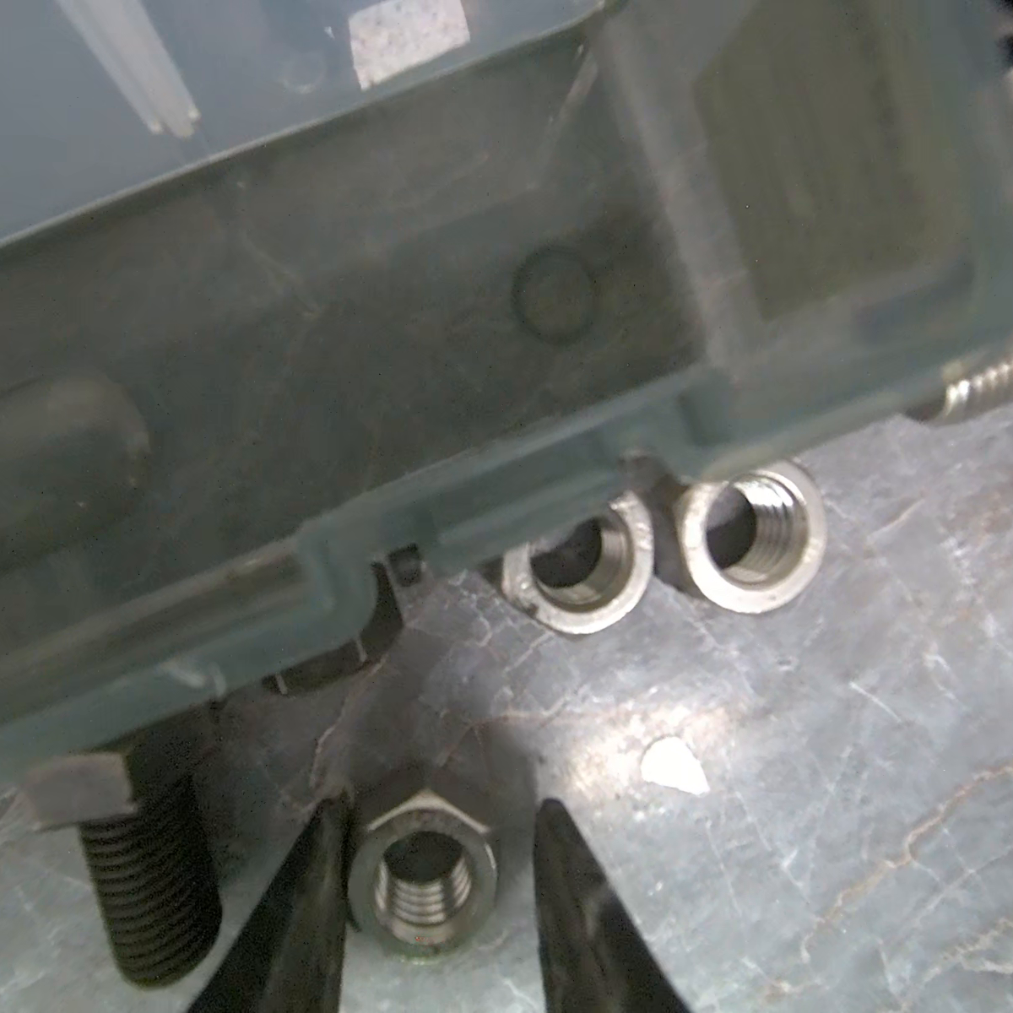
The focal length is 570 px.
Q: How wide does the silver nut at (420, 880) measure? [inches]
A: 1
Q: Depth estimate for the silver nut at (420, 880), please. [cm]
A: 10
